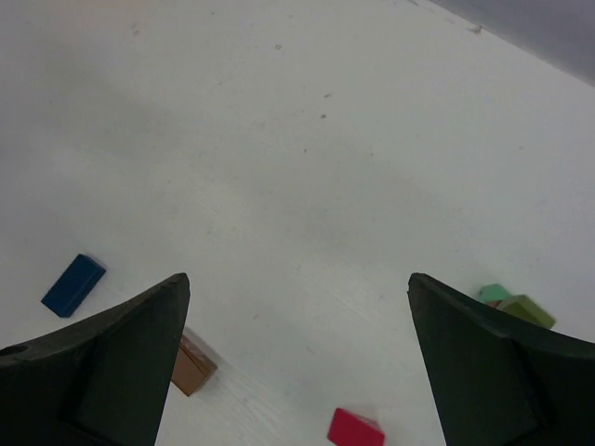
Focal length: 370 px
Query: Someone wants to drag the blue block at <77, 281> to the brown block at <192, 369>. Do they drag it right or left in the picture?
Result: Right
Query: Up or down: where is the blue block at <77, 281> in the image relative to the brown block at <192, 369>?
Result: Up
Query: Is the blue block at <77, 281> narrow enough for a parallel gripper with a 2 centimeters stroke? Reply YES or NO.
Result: NO
